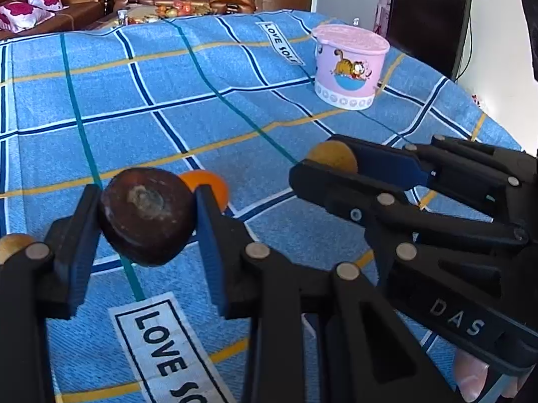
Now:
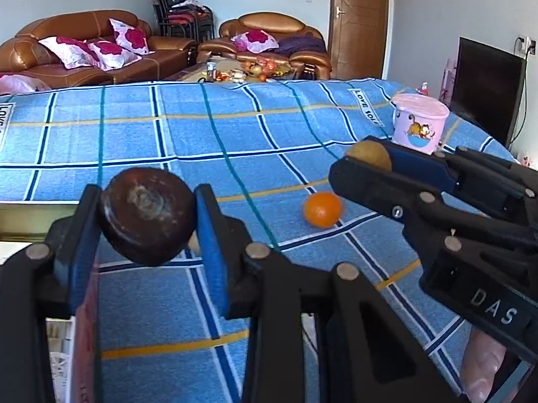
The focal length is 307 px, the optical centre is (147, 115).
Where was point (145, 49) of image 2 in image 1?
[59, 5]
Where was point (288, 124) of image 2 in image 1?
[171, 71]
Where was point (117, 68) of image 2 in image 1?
[29, 28]
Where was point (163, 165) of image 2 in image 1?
[0, 144]
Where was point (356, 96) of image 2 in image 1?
[266, 30]
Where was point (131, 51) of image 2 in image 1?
[44, 9]
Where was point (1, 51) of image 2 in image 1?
out of view
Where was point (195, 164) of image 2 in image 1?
[38, 138]
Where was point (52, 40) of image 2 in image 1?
out of view
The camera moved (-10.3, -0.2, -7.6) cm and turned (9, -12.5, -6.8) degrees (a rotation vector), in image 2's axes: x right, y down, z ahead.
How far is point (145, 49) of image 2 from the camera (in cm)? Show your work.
In image 1: (59, 5)
Lens distortion: too large to triangulate
Depth by eye ~ 315.0 cm
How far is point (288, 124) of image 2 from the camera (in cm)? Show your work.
In image 1: (171, 71)
Lens distortion: too large to triangulate
Depth by eye ~ 42.8 cm
